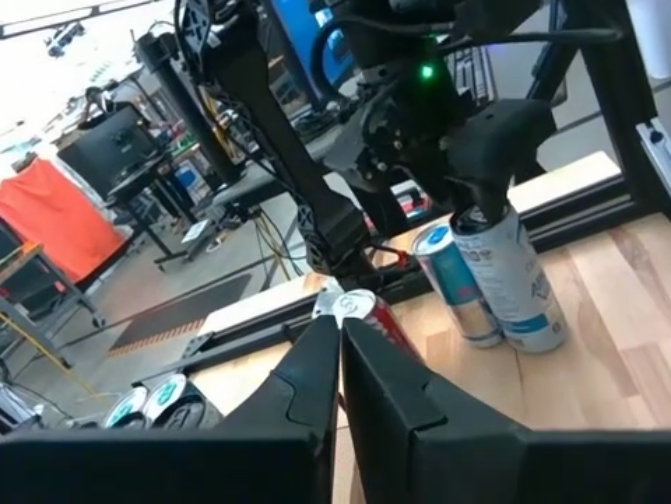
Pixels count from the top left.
Tell me how far into the scene the surface at <35, 289> sits, measured from the camera.

About 4.19 metres from the camera.

Work out how far the surface at <420, 324> is from the camera's viewpoint.

The camera is 0.58 metres from the surface at <420, 324>.

Please tell me whether the surface at <508, 146> or the surface at <92, 81> is farther from the camera.

The surface at <92, 81> lies farther out.

Which of the two, the surface at <31, 171> or the surface at <108, 380>, is further from the camera?

Looks like the surface at <31, 171>.

